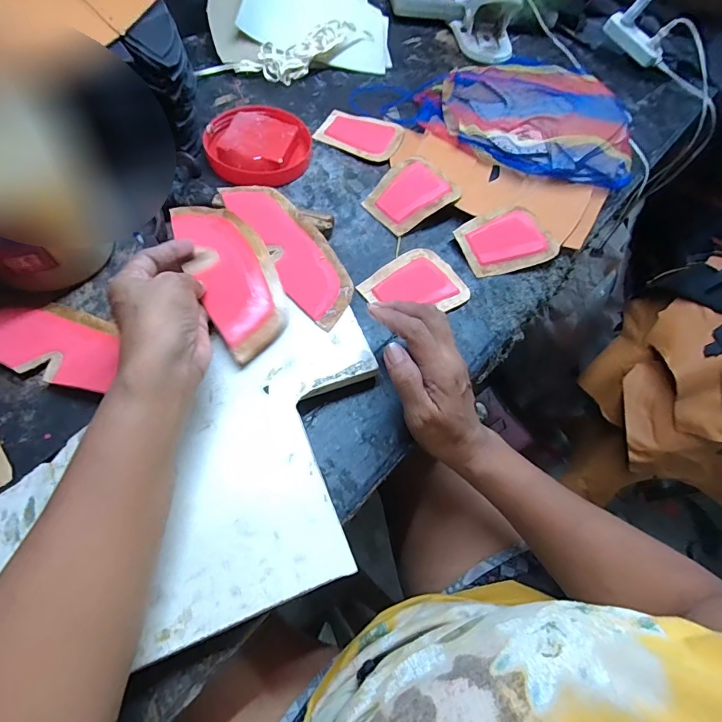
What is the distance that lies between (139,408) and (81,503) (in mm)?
56

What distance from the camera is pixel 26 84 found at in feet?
1.041

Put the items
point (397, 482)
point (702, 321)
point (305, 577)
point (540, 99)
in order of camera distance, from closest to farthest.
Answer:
point (305, 577) → point (397, 482) → point (540, 99) → point (702, 321)

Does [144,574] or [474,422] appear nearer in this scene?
[144,574]

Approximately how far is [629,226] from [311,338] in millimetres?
1070

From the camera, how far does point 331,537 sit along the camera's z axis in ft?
0.964

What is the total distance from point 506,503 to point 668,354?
59.9 centimetres

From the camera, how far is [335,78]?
1.995ft

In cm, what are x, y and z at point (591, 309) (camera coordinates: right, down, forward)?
(60.2, -13.3, 111.5)

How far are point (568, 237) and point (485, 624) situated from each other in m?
0.408

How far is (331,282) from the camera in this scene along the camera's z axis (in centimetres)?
40.0

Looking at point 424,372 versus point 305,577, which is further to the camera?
point 424,372

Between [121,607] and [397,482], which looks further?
[397,482]

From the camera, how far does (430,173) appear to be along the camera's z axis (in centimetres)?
49.3

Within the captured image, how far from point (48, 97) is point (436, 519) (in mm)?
485

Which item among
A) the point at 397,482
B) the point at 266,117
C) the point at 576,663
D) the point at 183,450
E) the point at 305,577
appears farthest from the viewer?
the point at 266,117

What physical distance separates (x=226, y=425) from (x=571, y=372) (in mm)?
1073

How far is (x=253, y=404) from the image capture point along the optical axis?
336 millimetres

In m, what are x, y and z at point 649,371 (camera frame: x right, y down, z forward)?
(0.546, 0.020, 0.808)

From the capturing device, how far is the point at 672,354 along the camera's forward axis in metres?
0.740

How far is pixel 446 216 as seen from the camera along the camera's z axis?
1.610 ft

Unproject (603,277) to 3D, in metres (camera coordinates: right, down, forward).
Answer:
(0.596, -0.206, 1.050)

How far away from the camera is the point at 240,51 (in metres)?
0.569
